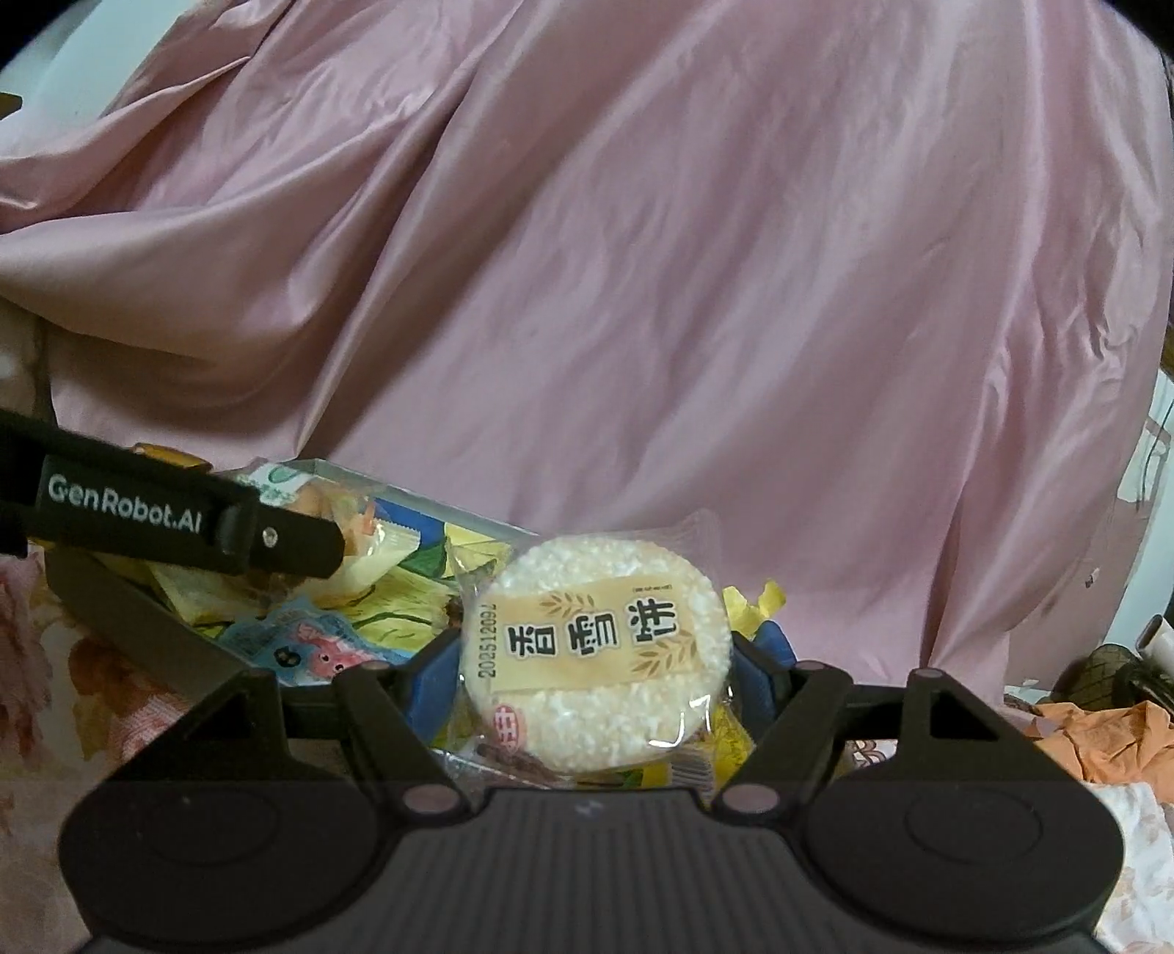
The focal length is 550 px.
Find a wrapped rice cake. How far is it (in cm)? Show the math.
Position in the image: (599, 654)
Edge pixels: (461, 656), (730, 656)
Apparent size = 730 − 461 = 269 px
True size ≈ 6.1 cm
Distance from the camera = focal length × true size / apparent size = 550 × 6.1 / 269 = 12.5 cm
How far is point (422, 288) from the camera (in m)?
0.371
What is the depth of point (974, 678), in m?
0.466
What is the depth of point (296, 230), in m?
0.266
